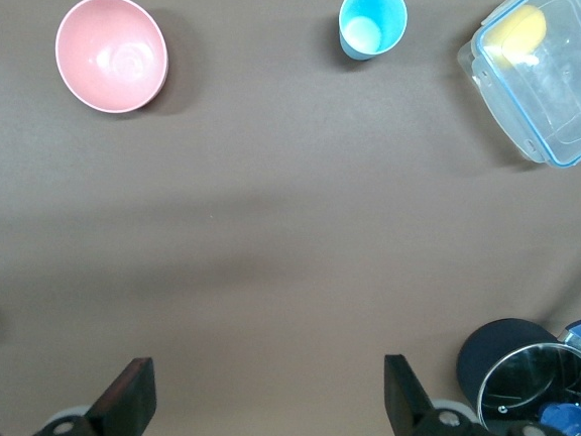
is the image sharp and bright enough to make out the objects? Yes, it's evenly lit and reasonably sharp, with soft shadows and a few glossy highlights.
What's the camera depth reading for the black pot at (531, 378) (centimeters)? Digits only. 56.4
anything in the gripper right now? No, the jaws are open with nothing between them.
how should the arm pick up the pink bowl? Pinch it by the rim with one finger inside and one outside, using light force.
